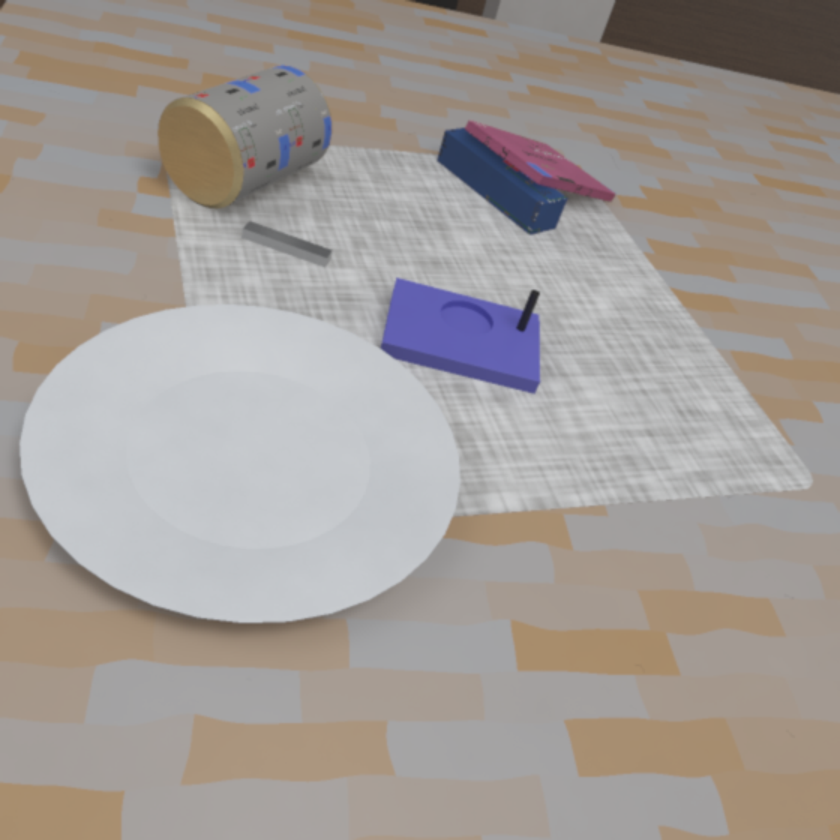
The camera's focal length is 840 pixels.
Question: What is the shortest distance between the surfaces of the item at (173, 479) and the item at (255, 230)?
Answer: Approx. 7.8 centimetres.

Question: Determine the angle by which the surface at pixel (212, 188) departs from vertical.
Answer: Approx. 0 deg.

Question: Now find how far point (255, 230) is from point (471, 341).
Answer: Approx. 16.9 centimetres.

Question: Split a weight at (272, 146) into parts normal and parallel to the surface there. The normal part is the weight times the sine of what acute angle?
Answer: Approx. 20 deg.

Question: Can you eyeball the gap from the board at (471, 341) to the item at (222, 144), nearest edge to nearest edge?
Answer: Approx. 11.7 centimetres.

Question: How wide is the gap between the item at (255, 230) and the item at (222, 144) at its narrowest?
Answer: Approx. 1.6 centimetres.

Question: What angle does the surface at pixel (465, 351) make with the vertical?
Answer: Approx. 90 deg.

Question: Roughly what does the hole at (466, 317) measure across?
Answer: Approx. 3.6 centimetres.

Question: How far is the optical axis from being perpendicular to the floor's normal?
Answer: Approx. 42 deg.

